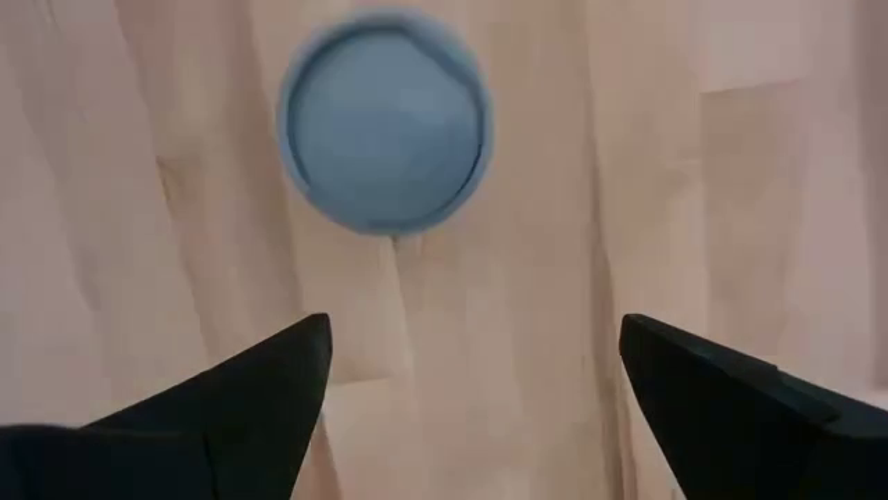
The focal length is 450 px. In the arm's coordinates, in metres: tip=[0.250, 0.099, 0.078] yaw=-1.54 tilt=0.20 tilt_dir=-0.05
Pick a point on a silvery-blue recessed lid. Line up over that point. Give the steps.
Silvery-blue recessed lid: at (383, 110)
Spot straight below the gripper: (461, 264)
Gap right in the image ≈ -0.026 m
Gap up in the image ≈ 0.055 m
Image right, in the arm's axes = (cos(yaw), sin(yaw)) = (cos(-1.54), sin(-1.54)) = (0.031, -1.000)
Image up, in the arm's axes = (-sin(yaw), cos(yaw)) = (1.000, 0.031)
Move = gap right × image right + gap up × image up = -0.026 × (0.031, -1.000) + 0.055 × (1.000, 0.031) = (0.054, 0.028) m
New position = tip + move = (0.250, 0.099) + (0.054, 0.028) = (0.304, 0.127) m
Distance to move = √(0.054² + 0.028²) = 0.061 m
Lined up before the move (within 0.02 m)? 0.061 ≥ 0.02, so no
